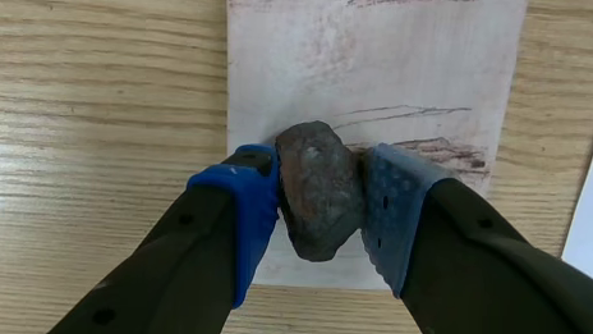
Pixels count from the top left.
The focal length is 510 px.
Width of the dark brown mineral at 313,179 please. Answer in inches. 0.8 in.
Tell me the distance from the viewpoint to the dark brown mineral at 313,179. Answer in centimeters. 11.7 cm.
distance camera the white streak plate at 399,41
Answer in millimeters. 99 mm.
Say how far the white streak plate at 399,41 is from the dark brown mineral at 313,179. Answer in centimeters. 3.7 cm.
